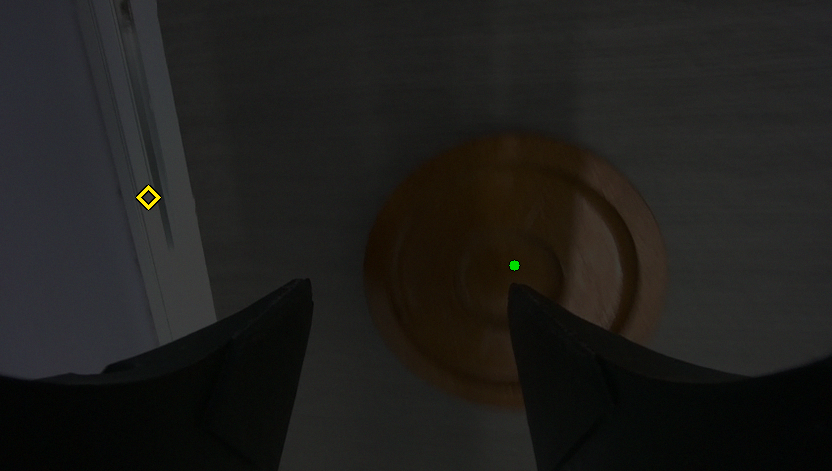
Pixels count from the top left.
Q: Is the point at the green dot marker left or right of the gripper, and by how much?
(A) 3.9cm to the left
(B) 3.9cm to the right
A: B
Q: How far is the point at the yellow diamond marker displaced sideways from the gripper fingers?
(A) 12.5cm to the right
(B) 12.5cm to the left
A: B
